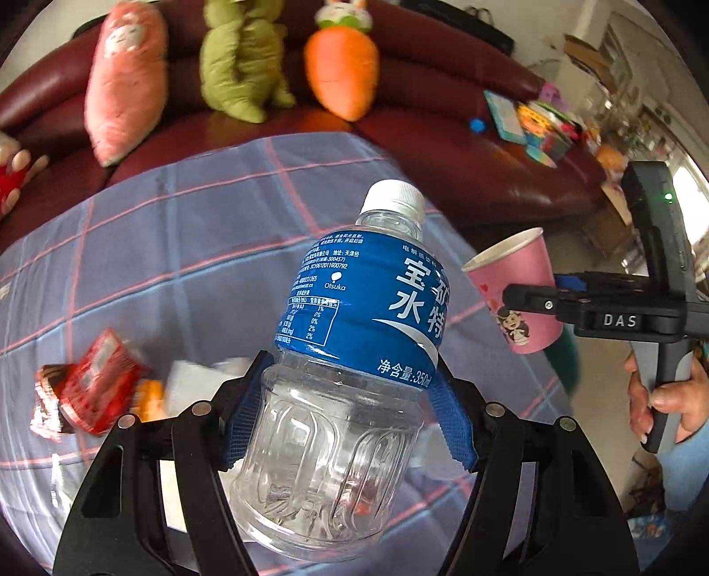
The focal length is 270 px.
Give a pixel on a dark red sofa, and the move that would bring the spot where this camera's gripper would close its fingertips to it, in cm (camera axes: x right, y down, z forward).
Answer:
[465,168], offset (33.5, -37.2, 53.1)

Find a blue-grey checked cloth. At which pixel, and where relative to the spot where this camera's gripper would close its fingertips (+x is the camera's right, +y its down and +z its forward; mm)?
(199, 247), offset (-172, -82, 153)

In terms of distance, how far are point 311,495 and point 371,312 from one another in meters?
0.07

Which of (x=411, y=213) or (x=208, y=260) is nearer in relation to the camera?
(x=411, y=213)

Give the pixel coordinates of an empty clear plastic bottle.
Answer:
(354, 354)

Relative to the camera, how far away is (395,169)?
444 millimetres

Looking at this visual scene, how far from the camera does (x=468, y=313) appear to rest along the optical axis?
0.997ft

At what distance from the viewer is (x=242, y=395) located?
79 mm

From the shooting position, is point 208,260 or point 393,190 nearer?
point 393,190

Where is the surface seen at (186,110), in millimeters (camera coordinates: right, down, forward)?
(-467, -520, 564)

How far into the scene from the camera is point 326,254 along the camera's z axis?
0.323 feet

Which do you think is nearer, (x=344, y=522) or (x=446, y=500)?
(x=344, y=522)

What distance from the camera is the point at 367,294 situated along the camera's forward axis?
87 millimetres

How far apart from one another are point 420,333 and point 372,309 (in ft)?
0.06

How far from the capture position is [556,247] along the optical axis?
1.33m

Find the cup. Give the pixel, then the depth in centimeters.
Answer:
(523, 261), 16.0 centimeters

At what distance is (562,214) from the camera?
0.92 m

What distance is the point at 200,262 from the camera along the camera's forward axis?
27.2 centimetres

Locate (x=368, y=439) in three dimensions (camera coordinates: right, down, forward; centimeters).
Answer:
(0.7, 5.1, 8.2)

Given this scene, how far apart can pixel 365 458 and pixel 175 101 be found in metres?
0.90
